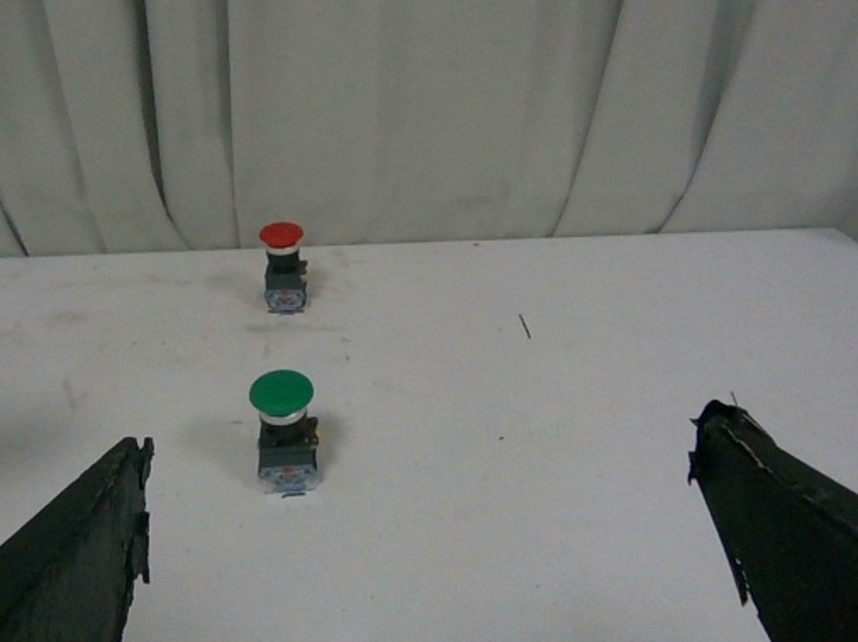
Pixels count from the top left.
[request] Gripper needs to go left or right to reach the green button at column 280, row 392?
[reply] left
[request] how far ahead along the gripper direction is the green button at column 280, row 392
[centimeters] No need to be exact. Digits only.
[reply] 24
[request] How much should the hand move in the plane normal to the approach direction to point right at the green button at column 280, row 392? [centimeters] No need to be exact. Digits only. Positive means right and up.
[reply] (-4, -18)
